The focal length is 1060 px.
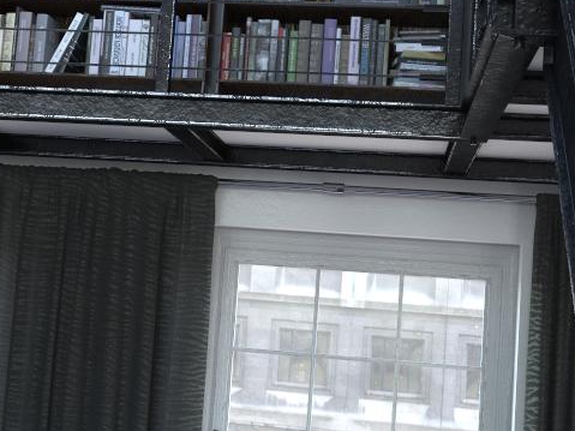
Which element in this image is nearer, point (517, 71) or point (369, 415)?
point (517, 71)

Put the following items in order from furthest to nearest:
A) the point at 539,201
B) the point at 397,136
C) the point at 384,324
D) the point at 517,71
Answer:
the point at 384,324 > the point at 539,201 > the point at 397,136 > the point at 517,71

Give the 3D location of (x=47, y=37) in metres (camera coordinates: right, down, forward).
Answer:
(-0.90, -0.66, 3.92)

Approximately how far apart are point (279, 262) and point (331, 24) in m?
0.94

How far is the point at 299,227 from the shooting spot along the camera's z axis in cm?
402

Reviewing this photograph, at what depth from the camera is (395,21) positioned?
3.95 m

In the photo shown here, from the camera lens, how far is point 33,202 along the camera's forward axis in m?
4.01

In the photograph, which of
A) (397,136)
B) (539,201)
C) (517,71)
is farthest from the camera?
(539,201)

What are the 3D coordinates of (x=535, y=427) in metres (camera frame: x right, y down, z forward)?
(0.86, 0.73, 3.76)

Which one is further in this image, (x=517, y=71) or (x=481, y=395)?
(x=481, y=395)

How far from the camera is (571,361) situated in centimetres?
377

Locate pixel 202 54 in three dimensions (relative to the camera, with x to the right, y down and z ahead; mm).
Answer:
(-309, -583, 3833)

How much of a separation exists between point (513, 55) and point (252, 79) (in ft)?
6.09

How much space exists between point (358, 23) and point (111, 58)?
2.98 ft

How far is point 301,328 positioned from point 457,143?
3.98ft

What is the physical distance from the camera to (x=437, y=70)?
3769 millimetres

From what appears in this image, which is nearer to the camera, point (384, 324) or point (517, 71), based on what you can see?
point (517, 71)

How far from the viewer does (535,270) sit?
3.83 meters

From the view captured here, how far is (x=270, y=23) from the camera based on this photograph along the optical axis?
3820mm

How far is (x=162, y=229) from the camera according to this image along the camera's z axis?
3968 mm

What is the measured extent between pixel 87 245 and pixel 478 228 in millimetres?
1454

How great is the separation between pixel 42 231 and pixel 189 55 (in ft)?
2.89

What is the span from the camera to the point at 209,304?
3.98 m
